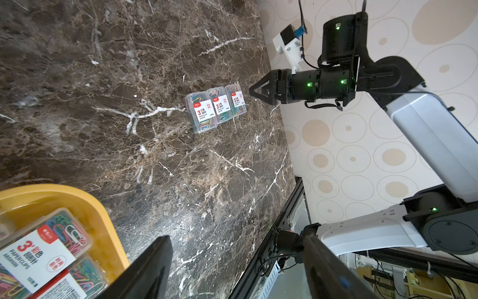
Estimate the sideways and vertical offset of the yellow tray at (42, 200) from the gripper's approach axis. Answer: left by 20.0 centimeters, down by 3.4 centimeters
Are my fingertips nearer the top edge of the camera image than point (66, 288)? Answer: yes
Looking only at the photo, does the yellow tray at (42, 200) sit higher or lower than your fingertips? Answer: higher
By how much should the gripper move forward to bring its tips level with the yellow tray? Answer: approx. 6.9 centimeters
